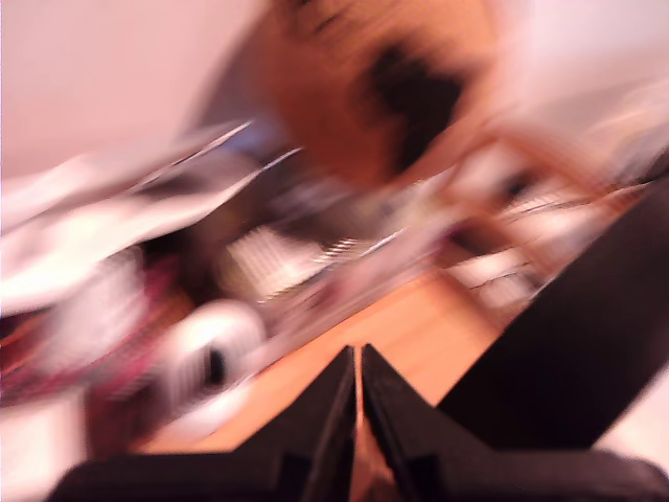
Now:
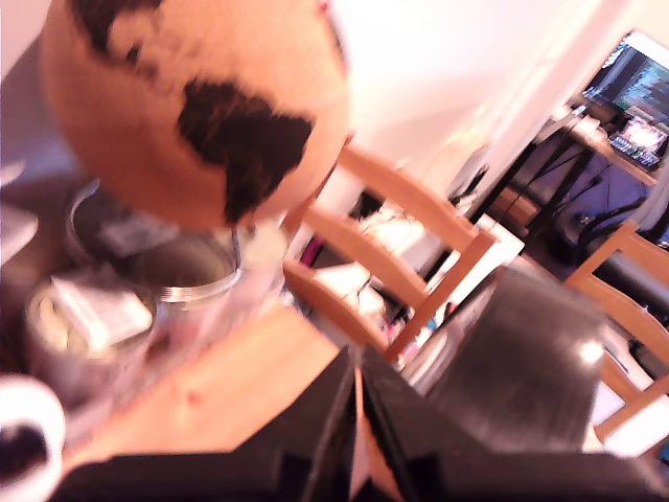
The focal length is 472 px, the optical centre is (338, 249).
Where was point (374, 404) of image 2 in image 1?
on the gripper
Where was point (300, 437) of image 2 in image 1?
on the gripper
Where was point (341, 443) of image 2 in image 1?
on the gripper
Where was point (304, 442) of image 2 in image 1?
on the gripper
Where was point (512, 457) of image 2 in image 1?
on the gripper
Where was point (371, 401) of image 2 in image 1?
on the gripper
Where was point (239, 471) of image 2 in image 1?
on the gripper
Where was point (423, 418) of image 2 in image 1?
on the gripper
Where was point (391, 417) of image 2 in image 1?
on the gripper
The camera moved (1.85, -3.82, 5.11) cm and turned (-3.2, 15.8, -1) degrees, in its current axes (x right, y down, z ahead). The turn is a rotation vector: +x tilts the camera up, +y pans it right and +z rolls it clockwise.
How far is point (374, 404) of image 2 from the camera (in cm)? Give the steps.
In image 1: it moves with the camera, so can't triangulate
Depth by eye ≈ 9.9 cm
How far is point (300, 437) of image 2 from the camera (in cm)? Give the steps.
In image 1: it moves with the camera, so can't triangulate
Depth by eye ≈ 8.4 cm
